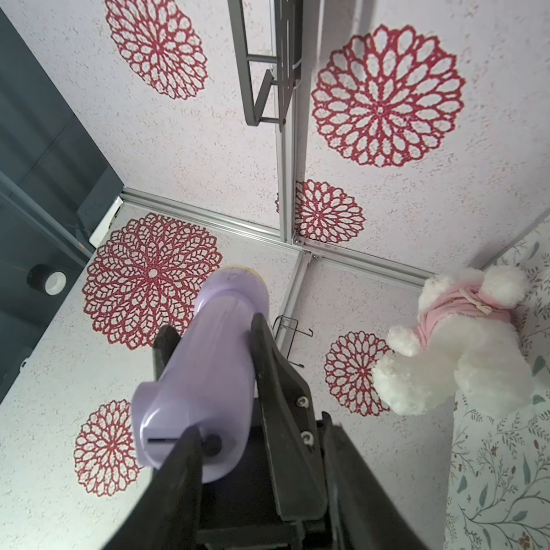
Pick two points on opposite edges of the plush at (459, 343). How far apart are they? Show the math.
Actual size: about 18.6 cm
Edges: (390, 347), (518, 340)
Apparent size = sqrt((518 - 390)^2 + (347 - 340)^2) = 128 px
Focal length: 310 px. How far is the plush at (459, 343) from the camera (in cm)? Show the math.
Distance = focal length * actual size / apparent size = 310 * 18.6 / 128 = 45.0 cm
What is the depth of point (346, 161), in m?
0.550
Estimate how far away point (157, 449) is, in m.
0.092
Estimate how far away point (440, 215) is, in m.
0.578
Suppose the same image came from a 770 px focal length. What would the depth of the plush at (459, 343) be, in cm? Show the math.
Distance = focal length * actual size / apparent size = 770 * 18.6 / 128 = 111.9 cm
